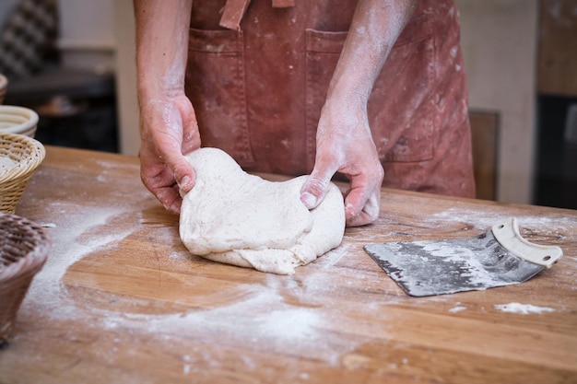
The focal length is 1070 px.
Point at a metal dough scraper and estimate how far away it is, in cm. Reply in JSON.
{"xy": [464, 261], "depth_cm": 118.0}
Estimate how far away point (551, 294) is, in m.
1.12
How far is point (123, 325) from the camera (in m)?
1.07
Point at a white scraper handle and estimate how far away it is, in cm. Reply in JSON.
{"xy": [524, 245], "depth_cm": 118.0}
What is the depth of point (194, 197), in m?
1.26
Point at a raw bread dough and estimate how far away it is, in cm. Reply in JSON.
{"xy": [255, 216], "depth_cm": 120.4}
